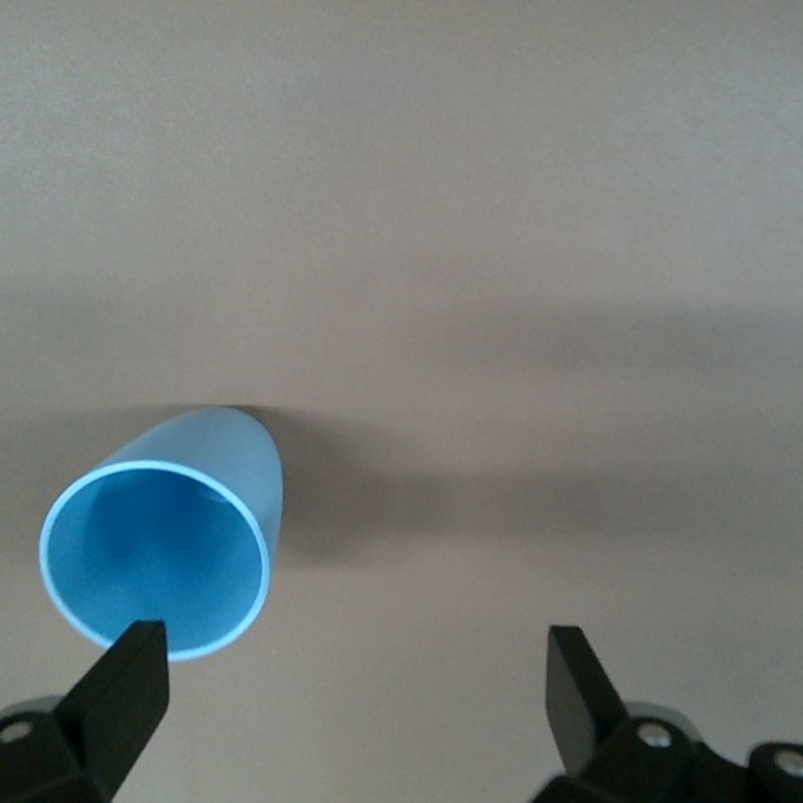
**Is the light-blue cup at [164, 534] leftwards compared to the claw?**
Yes.

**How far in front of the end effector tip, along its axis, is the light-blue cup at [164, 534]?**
~0.132 m.

